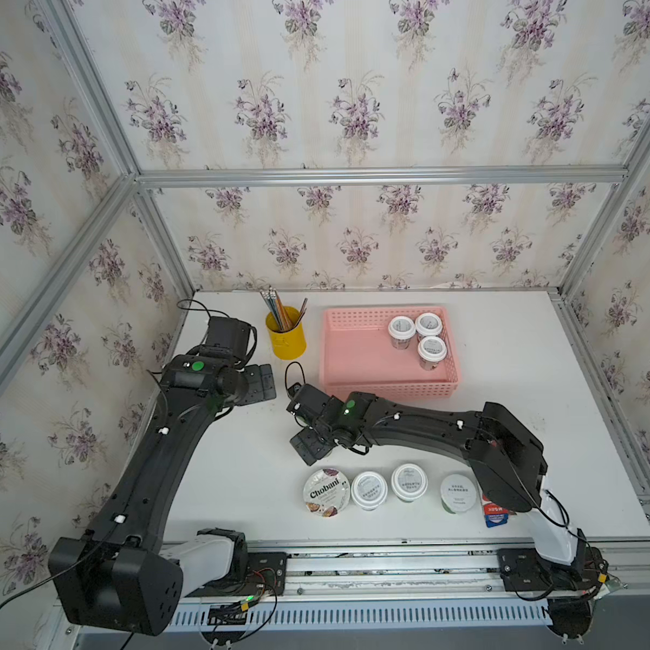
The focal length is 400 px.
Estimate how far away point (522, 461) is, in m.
0.53
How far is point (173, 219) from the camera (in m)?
1.07
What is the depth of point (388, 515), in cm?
82.0
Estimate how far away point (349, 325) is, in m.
1.12
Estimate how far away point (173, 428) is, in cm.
46.4
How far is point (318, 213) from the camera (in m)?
1.07
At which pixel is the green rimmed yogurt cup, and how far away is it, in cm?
(457, 493), 78.9 cm
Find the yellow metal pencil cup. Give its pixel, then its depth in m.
(288, 344), 1.013 m
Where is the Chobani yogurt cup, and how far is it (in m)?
(326, 492), 0.799 m
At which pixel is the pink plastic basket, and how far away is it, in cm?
(357, 353), 109.4 cm
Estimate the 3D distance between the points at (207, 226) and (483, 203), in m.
0.76
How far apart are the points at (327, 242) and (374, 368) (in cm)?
39.0
